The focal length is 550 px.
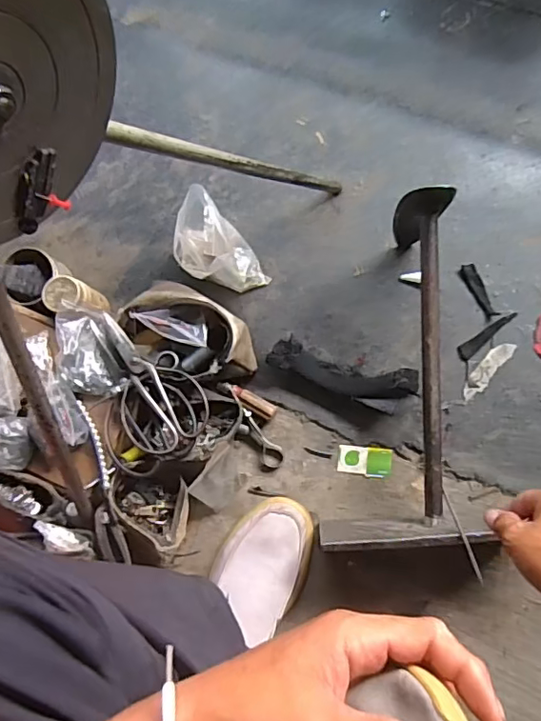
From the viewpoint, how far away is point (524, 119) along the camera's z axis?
0.703 metres

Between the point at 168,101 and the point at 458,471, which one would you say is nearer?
the point at 458,471

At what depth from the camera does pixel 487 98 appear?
2.325 feet

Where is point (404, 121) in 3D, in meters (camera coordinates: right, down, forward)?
(0.173, -0.309, 0.712)

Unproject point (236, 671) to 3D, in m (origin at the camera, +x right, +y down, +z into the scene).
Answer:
(-0.016, 0.148, 0.256)

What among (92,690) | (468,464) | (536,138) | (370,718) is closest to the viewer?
(370,718)

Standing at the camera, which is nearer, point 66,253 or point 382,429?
point 382,429

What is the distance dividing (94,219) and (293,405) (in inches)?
14.25

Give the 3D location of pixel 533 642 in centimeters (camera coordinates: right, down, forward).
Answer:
(28.6, 30.6, 58.9)

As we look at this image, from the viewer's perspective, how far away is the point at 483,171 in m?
0.688

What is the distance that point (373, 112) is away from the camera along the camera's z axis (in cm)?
71.5

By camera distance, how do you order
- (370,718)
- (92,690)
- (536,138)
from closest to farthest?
1. (370,718)
2. (92,690)
3. (536,138)

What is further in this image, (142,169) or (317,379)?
(142,169)

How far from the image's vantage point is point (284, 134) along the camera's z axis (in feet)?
2.378

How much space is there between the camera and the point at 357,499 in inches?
25.26

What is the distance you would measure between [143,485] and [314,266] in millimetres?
336

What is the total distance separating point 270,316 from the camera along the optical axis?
2.237 feet

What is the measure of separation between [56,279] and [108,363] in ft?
0.382

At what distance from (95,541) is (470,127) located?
0.675m

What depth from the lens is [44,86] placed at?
29.9cm

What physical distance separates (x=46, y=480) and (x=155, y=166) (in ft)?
1.382

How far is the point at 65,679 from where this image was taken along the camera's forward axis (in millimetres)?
279

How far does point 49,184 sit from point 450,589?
57.1cm
